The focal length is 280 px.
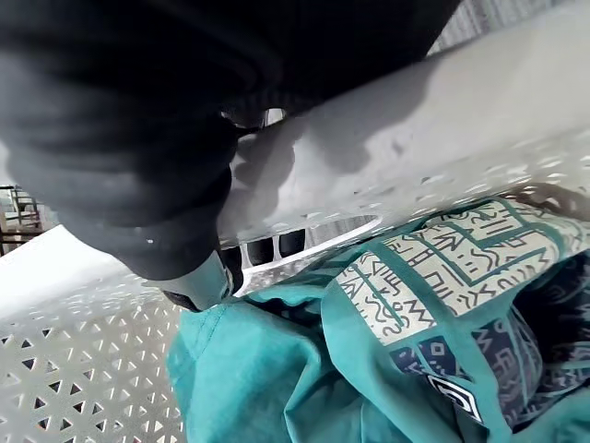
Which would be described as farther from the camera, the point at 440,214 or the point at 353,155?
the point at 440,214

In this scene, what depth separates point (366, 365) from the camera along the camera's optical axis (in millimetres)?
103

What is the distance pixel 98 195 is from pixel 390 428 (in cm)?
12.7

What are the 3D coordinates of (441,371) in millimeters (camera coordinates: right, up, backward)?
(54, -48, -97)

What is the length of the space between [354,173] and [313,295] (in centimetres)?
8.5

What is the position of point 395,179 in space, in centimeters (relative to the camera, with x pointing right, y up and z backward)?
(2.5, 1.2, -6.5)

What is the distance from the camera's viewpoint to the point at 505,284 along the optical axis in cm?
9.8

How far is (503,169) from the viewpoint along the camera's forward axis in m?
0.08

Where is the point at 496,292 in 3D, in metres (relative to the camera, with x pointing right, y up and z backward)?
(0.074, -0.021, -0.098)

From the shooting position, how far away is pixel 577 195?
11.2 cm

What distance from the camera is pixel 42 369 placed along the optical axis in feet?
0.54

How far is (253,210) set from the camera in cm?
7.5

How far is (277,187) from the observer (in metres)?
0.07

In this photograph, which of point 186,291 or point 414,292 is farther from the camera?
point 414,292

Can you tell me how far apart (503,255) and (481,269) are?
1.0 centimetres

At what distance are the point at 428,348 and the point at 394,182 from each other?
0.07 m

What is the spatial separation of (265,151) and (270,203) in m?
0.01

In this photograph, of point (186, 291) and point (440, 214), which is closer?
point (186, 291)

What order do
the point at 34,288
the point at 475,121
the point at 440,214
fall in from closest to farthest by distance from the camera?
the point at 475,121 → the point at 34,288 → the point at 440,214

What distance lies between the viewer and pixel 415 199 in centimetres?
8.7

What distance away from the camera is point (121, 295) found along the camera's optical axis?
0.14m

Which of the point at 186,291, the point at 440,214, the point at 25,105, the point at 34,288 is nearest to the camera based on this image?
the point at 25,105

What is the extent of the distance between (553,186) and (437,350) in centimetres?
8.7
